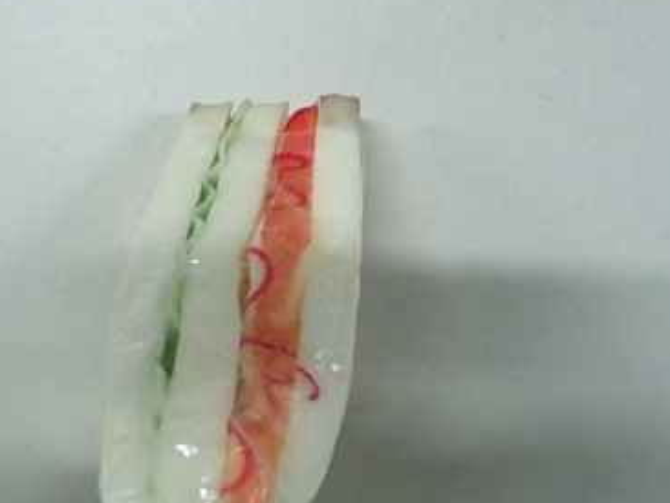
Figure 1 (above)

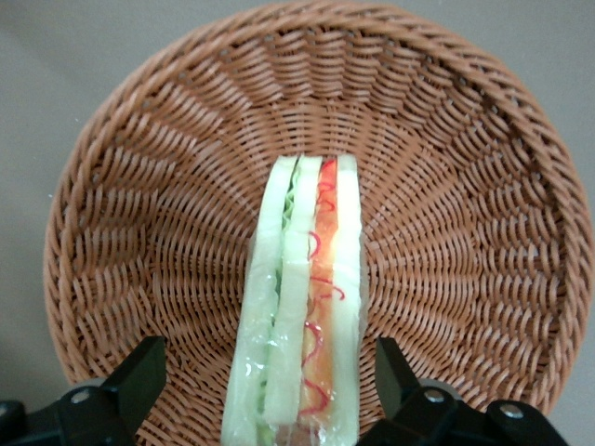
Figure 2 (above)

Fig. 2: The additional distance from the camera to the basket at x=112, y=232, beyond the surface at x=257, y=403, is 3.3 inches.
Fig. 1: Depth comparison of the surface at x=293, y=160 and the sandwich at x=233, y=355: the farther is the surface at x=293, y=160.
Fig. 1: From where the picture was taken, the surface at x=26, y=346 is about 8.5 inches away.
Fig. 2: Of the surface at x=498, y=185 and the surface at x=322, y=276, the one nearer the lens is the surface at x=322, y=276.
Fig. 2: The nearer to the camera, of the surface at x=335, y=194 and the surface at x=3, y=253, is the surface at x=335, y=194.
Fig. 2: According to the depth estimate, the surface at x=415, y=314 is 9.3 inches from the camera.
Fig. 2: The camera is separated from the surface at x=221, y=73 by 7.6 inches.
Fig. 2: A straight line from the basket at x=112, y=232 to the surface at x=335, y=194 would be 5.2 inches long.
